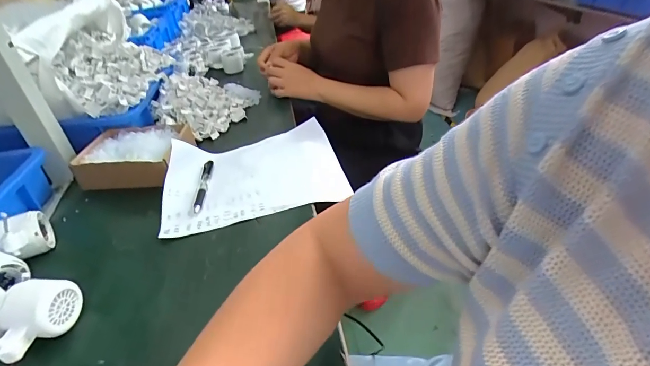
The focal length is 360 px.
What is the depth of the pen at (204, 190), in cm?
59.0
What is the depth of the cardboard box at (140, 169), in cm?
65.1
